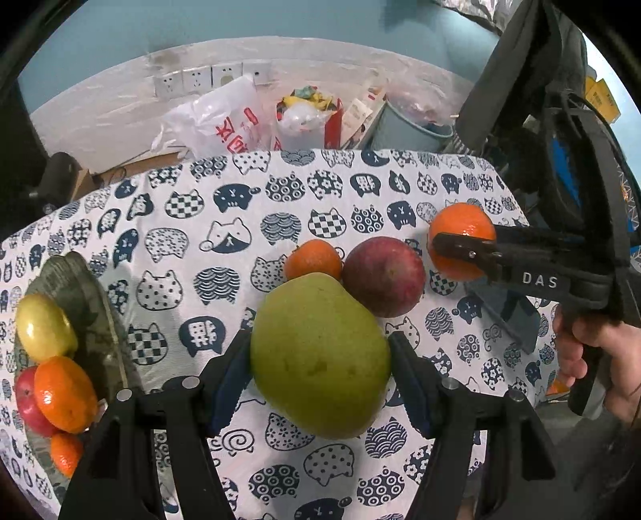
The white plastic bag seen at (224, 120) and point (313, 455) differ in depth, and the closer of them is point (313, 455).
The small orange seen at (313, 259) and the blue-grey bin seen at (413, 128) differ in depth, and the closer of them is the small orange.
Point (484, 293) and the green pear seen at (321, 356) differ in depth, and the closer of them is the green pear seen at (321, 356).
Point (399, 190) and point (292, 351) differ in depth, and the closer of them is point (292, 351).
Point (365, 410) and point (390, 326) differ in depth, and the closer of them is point (365, 410).
